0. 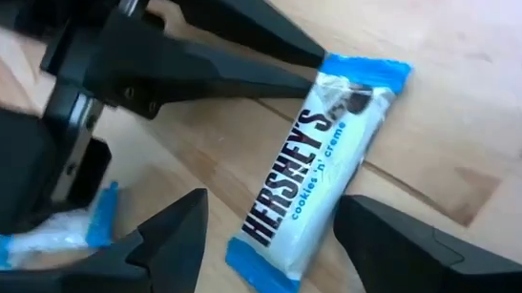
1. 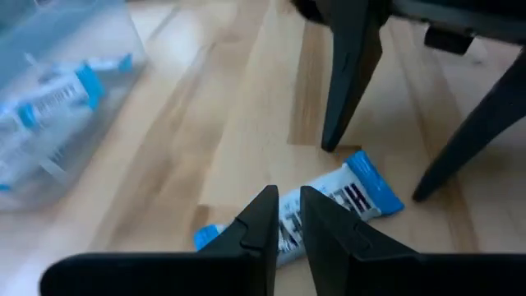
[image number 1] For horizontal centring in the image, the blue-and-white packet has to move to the left.
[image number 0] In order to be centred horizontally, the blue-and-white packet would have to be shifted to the left.
